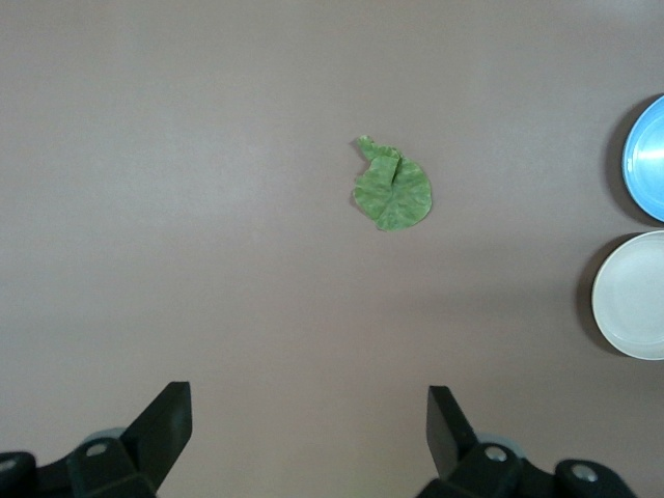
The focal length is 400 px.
Prompt: What's the range from the camera to pixel [566, 434] (meters)?
Response: 0.651

Prompt: Given 1.1 meters, is pixel [149, 111] nearer the camera than that?
Response: Yes

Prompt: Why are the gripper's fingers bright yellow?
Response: They aren't yellow; the gripper's fingers are black.

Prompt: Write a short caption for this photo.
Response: Robot gripper above a sparse tabletop

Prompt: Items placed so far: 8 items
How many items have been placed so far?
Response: 8 items

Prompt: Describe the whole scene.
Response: A green, leaf-like item lies on a plain greyish-beige surface. A blue plate and a white plate are partly visible at the right edge. Two black gripper fingers reach in from the bottom of the view.

Prompt: Distance of the blue plate at [648, 156] from the lens (meters)?
Response: 0.591

Prompt: Next, the distance between pixel [149, 111] and the blue plate at [648, 156]. Give it in meters.
Response: 0.749

